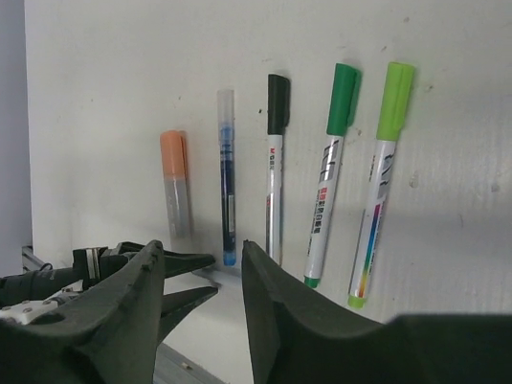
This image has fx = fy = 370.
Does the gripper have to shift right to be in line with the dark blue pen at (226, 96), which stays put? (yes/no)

yes

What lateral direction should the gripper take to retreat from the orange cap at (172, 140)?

right

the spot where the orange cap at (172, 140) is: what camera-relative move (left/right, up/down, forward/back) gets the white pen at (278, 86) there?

left by 80 mm, then down by 22 mm, then forward by 84 mm

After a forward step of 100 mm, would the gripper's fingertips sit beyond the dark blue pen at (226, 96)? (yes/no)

no

